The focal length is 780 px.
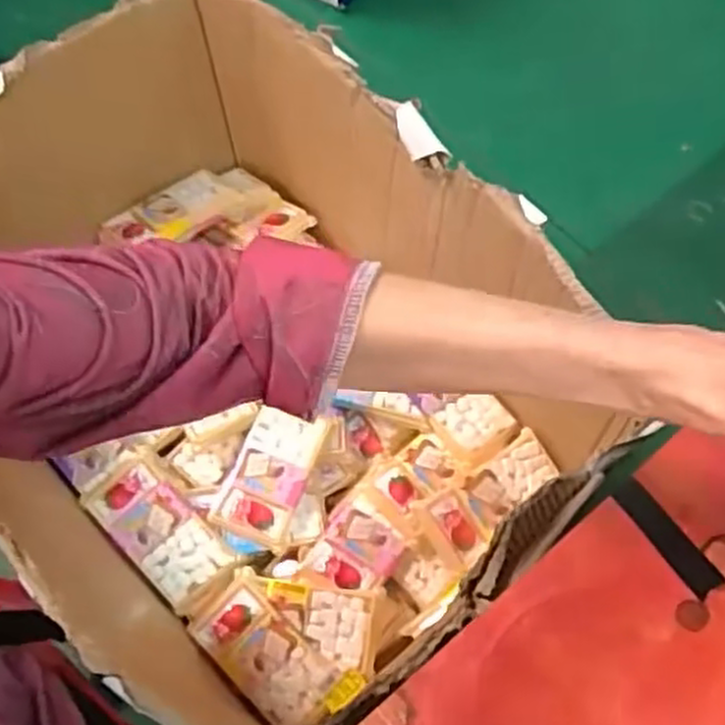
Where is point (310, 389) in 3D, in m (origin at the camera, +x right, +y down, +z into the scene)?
(-0.023, 0.013, 0.348)

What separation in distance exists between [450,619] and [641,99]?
143.3cm

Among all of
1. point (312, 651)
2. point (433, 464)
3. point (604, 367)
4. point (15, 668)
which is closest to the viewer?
point (604, 367)

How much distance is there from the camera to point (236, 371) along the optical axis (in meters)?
0.352

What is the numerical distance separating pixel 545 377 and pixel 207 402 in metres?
0.159

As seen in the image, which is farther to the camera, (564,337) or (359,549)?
(359,549)

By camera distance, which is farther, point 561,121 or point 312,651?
point 561,121

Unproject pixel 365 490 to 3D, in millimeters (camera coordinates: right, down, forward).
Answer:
(3, 120, 713)

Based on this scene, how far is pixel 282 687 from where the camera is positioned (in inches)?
25.15

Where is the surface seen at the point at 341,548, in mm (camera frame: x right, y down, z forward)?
(-19, 171, 696)

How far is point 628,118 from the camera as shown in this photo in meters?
1.590

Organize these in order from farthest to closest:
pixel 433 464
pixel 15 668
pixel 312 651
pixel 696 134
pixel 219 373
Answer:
pixel 696 134 > pixel 433 464 > pixel 312 651 > pixel 15 668 > pixel 219 373

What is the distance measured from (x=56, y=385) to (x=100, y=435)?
0.057 metres

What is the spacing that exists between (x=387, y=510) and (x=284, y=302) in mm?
410

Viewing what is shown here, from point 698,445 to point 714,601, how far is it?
82 mm

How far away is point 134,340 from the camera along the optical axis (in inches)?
12.56

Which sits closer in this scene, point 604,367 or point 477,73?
point 604,367

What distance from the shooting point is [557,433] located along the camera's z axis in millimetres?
714

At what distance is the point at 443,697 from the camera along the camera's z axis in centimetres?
35.9

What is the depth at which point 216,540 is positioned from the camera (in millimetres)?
695

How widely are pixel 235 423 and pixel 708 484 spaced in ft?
1.540

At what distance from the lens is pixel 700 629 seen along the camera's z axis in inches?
14.48

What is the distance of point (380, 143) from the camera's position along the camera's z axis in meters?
0.684
